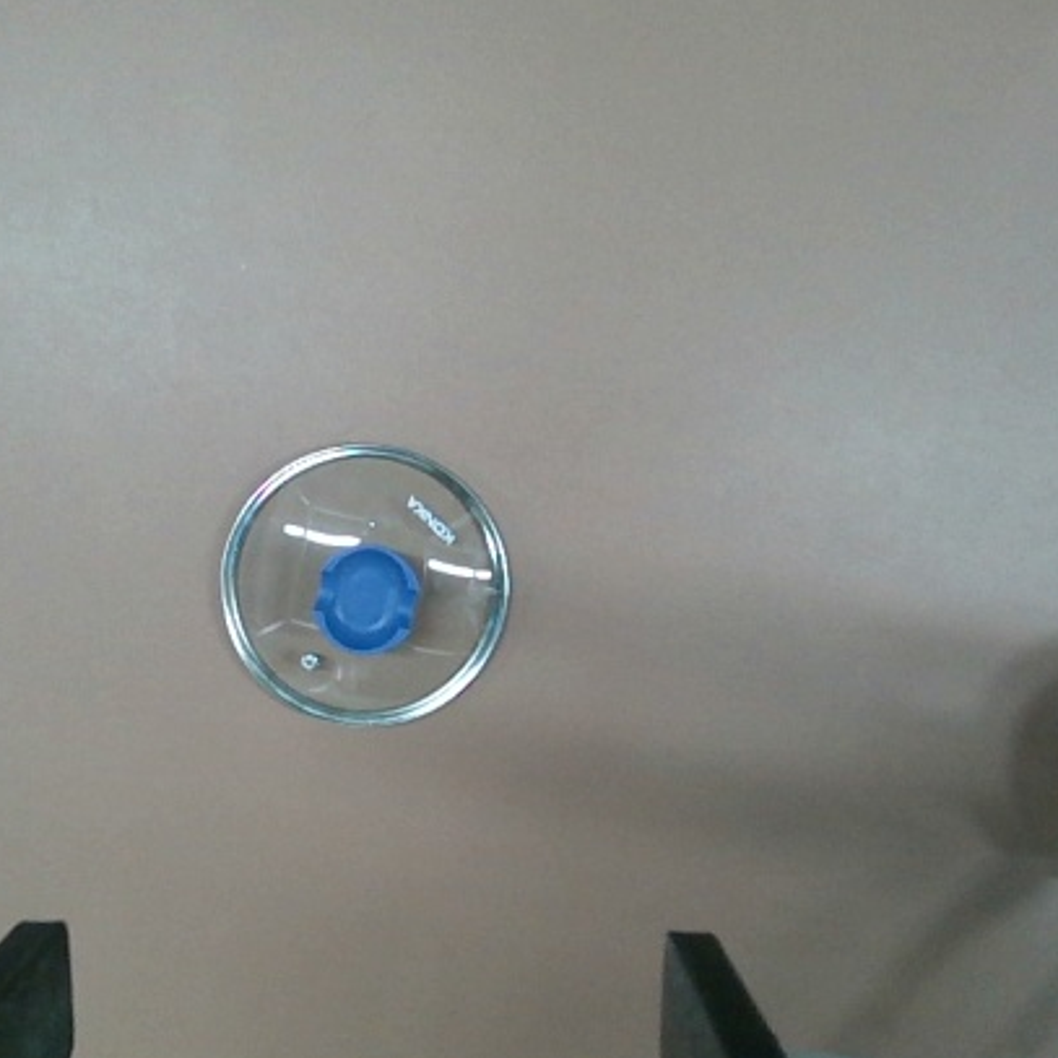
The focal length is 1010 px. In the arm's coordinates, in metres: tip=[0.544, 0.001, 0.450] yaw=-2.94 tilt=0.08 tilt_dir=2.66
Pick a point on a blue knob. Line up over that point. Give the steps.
Blue knob: pixel (367, 586)
Spot straight below the gripper: (369, 623)
Gap right in the image: about 0.000 m
Gap up in the image: about 0.020 m
Image right, in the arm's axes = (cos(yaw), sin(yaw)) = (cos(-2.94), sin(-2.94)) = (-0.980, -0.200)
Image up, in the arm's axes = (-sin(yaw), cos(yaw)) = (0.200, -0.980)
Move = gap right * image right + gap up * image up = 0.000 * (-0.980, -0.200) + 0.020 * (0.200, -0.980) = (0.004, -0.020) m
New position = tip + move = (0.544, 0.001) + (0.004, -0.020) = (0.548, -0.019) m
Distance to move = sqrt(0.004^2 + (-0.020)^2) = 0.02040 m
Lined up already (within 0.02 m)? 0.02040 >= 0.02, so no
